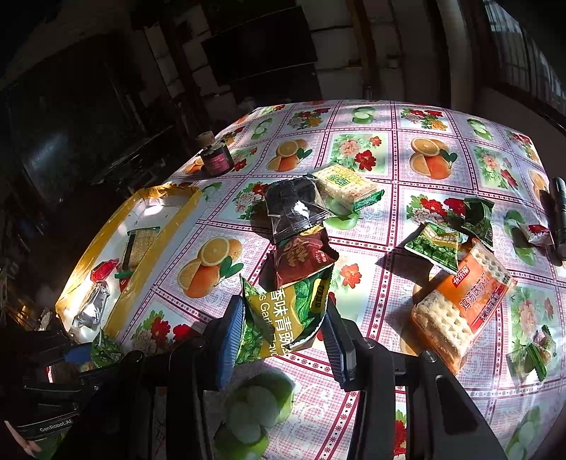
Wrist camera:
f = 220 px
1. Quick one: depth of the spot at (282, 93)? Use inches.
80.9 inches
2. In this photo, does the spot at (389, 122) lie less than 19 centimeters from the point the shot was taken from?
no
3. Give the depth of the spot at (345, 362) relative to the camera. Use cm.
6.9 centimeters
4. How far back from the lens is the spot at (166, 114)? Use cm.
255.7 centimeters
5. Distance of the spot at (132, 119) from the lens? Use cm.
238.0 centimeters
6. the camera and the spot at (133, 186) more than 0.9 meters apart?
yes
